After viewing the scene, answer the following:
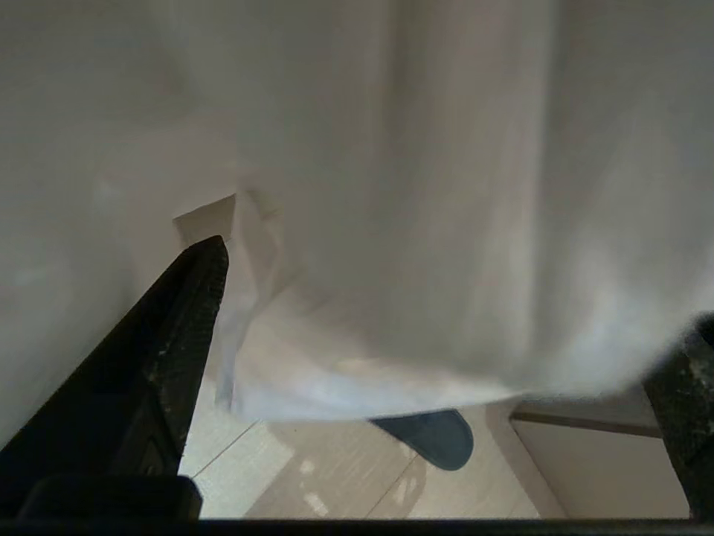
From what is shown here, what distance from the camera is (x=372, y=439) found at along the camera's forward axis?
702 mm

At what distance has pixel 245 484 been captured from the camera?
1.918ft

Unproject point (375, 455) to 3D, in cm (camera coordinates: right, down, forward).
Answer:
(2.7, 27.4, 69.9)

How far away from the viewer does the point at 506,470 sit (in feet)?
2.779

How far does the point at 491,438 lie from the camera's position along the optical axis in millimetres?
838

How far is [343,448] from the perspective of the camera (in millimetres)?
672

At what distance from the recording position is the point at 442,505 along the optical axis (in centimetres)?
75.5

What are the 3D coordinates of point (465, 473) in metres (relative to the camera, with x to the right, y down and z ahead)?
(0.182, 0.343, 0.792)

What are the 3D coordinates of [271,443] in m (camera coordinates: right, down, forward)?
(-0.107, 0.220, 0.607)

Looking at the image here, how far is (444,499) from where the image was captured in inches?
29.92

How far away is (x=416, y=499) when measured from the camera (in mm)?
731

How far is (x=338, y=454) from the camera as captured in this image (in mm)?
666
